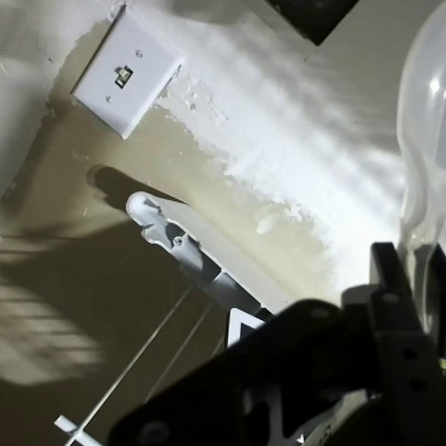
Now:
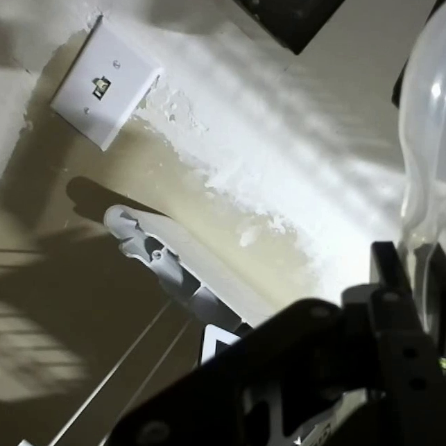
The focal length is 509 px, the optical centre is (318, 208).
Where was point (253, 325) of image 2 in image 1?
[271, 311]
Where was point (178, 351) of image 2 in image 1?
[199, 336]
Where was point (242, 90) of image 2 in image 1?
[263, 80]
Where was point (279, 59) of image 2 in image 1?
[300, 50]
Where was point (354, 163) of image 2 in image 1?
[371, 153]
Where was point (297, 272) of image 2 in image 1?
[313, 260]
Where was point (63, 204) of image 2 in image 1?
[84, 192]
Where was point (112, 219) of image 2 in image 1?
[134, 206]
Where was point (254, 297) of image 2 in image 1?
[271, 284]
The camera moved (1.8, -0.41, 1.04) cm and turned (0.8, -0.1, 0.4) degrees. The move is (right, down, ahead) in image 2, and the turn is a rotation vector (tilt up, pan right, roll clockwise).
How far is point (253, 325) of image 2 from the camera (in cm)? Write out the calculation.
In image 1: (271, 311)
Lens distortion: small
With the camera's turn undone = (271, 311) rotated by (-0.8, 0.1, -0.4) degrees = (273, 319)
Shift in x = 273 − 253 = 20 px
Pixels from centre = 273 − 318 = -45 px
Depth = (focal length × move right − pixels from centre × move ahead) ÷ shift = (509 × 1.8 − (-45) × 1.04) ÷ 20 = (916.2 − (-46.8)) ÷ 20 = 963 ÷ 20 = 48.1 cm
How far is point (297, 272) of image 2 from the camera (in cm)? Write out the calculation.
In image 1: (313, 260)
Lens distortion: small
With the camera's turn undone = (313, 260) rotated by (-0.8, 0.1, -0.4) degrees = (314, 267)
Shift in x = 314 − 297 = 17 px
Pixels from centre = 314 − 318 = -4 px
Depth = (focal length × move right − pixels from centre × move ahead) ÷ shift = (509 × 1.8 − (-4) × 1.04) ÷ 17 = (916.2 − (-4.16)) ÷ 17 = 920.36 ÷ 17 = 54.1 cm
